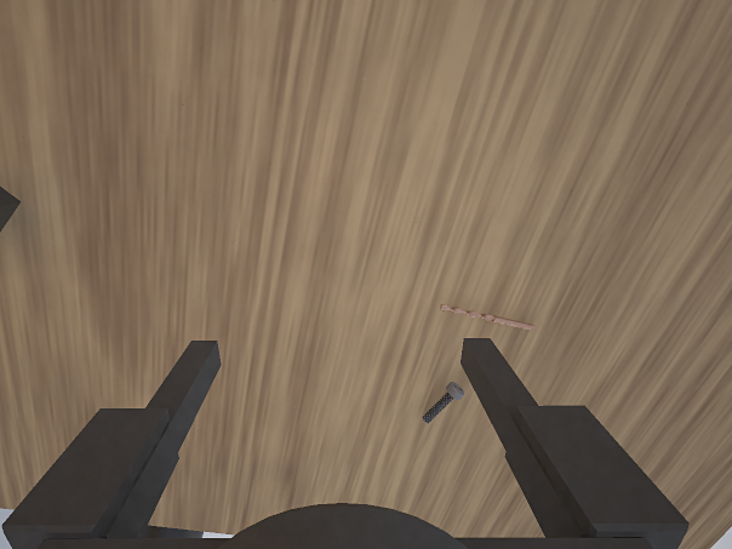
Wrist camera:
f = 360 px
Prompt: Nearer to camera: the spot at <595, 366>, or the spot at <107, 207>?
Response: spot at <107, 207>

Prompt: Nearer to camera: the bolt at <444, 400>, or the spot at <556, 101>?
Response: spot at <556, 101>

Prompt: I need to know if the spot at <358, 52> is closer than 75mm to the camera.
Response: no

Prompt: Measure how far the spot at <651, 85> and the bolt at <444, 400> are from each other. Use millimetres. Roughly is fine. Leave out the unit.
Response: 207

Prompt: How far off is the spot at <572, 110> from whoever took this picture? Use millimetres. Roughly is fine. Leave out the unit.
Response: 188

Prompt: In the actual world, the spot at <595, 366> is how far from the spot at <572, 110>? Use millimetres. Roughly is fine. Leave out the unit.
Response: 167

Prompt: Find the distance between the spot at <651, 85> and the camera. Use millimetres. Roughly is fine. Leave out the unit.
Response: 187

